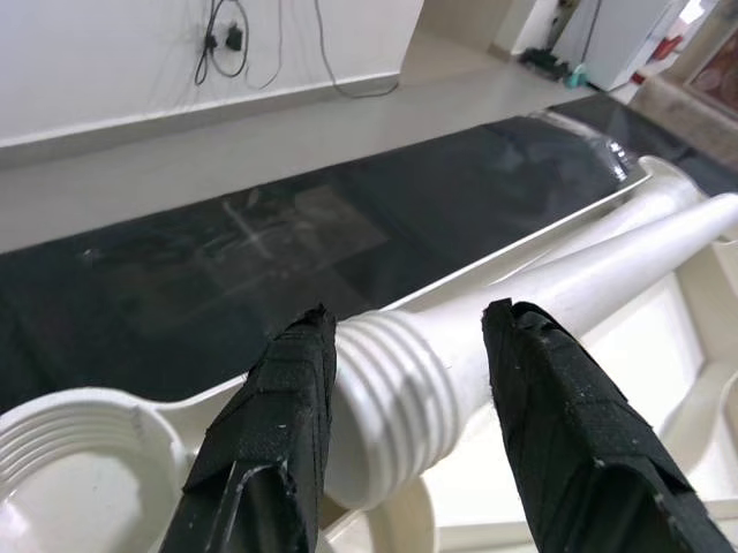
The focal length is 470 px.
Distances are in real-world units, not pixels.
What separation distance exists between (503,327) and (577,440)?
32 millimetres

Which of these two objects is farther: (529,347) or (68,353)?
(68,353)

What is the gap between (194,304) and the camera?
20.6 cm

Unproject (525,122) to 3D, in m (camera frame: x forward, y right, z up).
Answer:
(0.478, 0.159, 0.151)

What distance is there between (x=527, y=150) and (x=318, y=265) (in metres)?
0.275

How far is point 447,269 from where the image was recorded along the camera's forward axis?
280 mm

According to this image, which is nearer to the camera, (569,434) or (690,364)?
(569,434)

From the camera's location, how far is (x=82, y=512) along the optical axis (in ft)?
0.404

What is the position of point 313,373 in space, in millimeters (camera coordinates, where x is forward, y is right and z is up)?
(76, -9, -17)

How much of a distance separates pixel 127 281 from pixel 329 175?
0.485 ft

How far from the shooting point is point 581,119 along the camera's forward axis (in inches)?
21.35

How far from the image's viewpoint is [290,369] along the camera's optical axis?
7.6 cm

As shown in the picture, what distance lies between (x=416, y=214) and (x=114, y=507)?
0.232m

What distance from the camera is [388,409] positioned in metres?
0.110

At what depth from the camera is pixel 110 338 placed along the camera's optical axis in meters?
0.180

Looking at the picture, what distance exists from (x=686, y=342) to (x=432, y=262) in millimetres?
169

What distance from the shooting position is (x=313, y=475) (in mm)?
72

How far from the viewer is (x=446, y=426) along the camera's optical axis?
0.118m

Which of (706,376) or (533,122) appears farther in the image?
(533,122)

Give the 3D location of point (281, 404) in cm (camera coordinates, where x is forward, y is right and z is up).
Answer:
(6.9, -1.3, -2.0)

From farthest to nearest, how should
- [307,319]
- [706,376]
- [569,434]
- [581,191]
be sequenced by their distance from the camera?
1. [581,191]
2. [706,376]
3. [307,319]
4. [569,434]

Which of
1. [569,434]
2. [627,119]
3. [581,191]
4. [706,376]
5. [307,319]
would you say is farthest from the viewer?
[627,119]

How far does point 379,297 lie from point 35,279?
152 millimetres
